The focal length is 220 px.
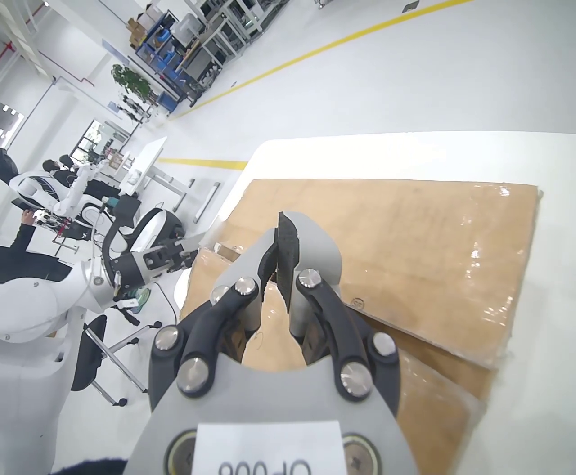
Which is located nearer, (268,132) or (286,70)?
(268,132)

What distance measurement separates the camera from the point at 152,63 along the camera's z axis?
4.760 metres

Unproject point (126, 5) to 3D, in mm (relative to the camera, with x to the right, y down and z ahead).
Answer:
(-3368, -4962, 4231)

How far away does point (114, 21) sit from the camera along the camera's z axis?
423.7 centimetres

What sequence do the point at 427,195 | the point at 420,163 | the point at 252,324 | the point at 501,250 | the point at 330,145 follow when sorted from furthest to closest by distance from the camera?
the point at 330,145 → the point at 420,163 → the point at 427,195 → the point at 501,250 → the point at 252,324

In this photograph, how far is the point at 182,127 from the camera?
13.804ft

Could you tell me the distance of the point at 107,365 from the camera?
1993 mm

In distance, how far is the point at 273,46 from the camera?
9.871 ft

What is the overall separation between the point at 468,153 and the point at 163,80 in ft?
22.395

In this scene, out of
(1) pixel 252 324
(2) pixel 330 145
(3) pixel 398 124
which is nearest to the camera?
(1) pixel 252 324

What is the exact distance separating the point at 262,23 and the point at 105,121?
522.1 cm

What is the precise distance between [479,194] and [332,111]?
1.654 m

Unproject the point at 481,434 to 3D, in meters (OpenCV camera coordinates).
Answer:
(0.203, 0.204, 0.182)

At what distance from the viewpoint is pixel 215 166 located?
2424 mm

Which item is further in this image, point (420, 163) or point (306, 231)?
point (420, 163)

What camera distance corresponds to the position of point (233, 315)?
0.076 m

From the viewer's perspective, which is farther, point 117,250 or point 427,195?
point 117,250

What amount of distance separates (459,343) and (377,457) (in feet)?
0.334

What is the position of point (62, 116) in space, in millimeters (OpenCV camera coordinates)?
(-5678, -2979, 5227)

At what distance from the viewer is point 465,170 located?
0.292 metres

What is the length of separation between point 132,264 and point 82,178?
1.679 meters

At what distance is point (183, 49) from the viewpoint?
14.570 feet

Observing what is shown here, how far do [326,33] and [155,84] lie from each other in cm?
511.9
